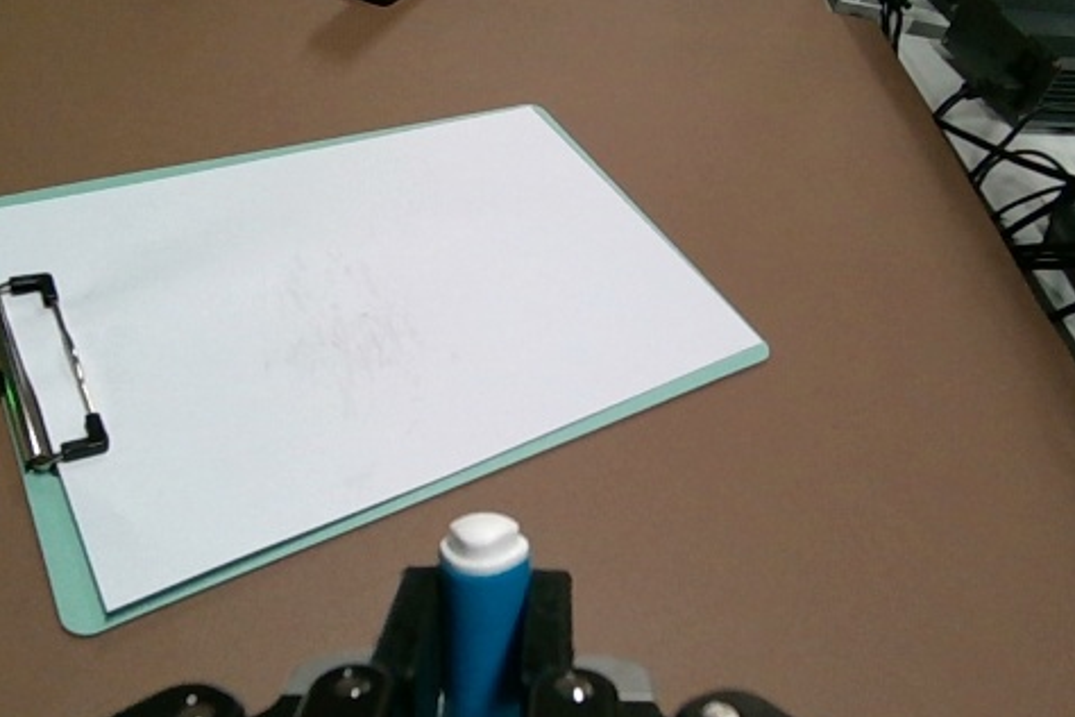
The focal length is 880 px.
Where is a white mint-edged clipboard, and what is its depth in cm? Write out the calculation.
Position in the image: (327, 332)
Edge pixels: (41, 416), (671, 246)
Span in pixels = sqrt((671 - 41)^2 + (416 - 246)^2) = 653 px
True span ≈ 29.7 cm
Depth = focal length * true span / span in pixels = 880 * 29.7 / 653 = 40.0 cm
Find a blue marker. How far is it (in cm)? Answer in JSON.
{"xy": [484, 552], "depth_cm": 14.7}
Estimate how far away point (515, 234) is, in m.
0.45
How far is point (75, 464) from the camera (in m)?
0.31
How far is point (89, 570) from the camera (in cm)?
28.4
